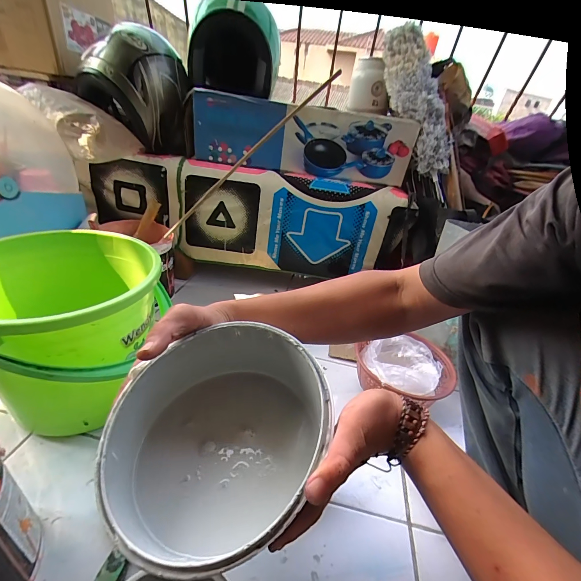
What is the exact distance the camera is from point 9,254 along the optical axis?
0.51 metres

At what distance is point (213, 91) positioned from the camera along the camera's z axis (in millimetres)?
742

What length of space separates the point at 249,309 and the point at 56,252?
435mm

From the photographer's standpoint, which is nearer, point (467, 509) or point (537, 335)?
point (467, 509)

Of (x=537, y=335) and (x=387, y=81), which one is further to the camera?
(x=387, y=81)

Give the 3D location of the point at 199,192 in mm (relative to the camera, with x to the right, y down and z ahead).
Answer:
(-246, -264, 817)

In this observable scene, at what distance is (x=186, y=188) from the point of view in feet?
2.62

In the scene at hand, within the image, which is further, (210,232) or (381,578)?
(210,232)

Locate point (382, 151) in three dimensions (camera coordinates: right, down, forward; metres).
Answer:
(0.252, -0.381, 0.826)

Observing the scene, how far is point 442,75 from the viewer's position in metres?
0.88

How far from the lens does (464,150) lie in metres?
0.93

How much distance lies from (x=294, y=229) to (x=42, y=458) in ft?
2.24

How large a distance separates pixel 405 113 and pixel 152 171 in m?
0.70

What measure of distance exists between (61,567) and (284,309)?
40.4 centimetres

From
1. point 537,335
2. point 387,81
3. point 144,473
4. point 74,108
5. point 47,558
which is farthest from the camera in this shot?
point 387,81

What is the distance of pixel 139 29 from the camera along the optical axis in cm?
80.5

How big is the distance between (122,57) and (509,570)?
0.99 m

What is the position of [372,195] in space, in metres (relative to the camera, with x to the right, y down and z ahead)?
(0.222, -0.256, 0.813)

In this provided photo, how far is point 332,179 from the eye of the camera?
831 millimetres

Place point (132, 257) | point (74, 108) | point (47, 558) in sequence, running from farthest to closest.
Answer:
point (74, 108), point (132, 257), point (47, 558)

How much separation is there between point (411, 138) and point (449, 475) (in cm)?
84.0

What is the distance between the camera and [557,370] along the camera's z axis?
287 mm

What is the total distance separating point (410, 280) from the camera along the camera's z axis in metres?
0.34
